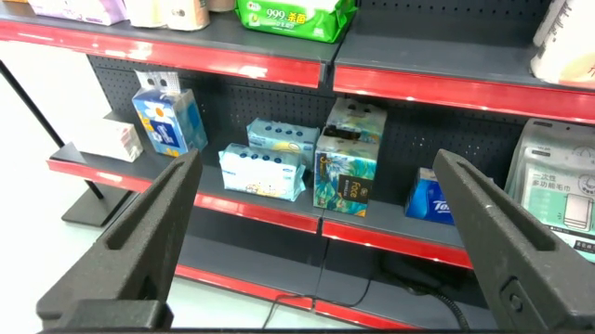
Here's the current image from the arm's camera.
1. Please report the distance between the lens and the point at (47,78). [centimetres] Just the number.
164.4
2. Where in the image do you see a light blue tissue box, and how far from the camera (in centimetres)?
(264,171), 72.6 cm
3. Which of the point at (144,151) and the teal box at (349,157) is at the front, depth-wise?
teal box at (349,157)
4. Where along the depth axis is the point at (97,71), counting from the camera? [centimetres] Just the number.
94.8
